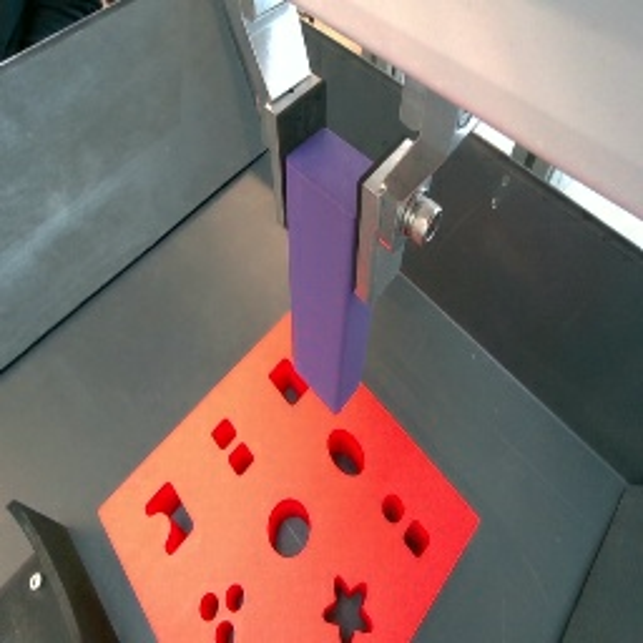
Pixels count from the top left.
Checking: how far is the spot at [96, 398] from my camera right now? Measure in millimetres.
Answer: 427 mm
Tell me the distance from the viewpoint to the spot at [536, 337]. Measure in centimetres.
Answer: 39.3 cm
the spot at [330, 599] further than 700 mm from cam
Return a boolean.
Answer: false
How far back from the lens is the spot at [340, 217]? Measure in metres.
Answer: 0.125 m
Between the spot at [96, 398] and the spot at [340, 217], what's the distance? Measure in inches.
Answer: 15.7 in
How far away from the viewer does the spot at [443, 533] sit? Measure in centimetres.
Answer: 31.6 cm
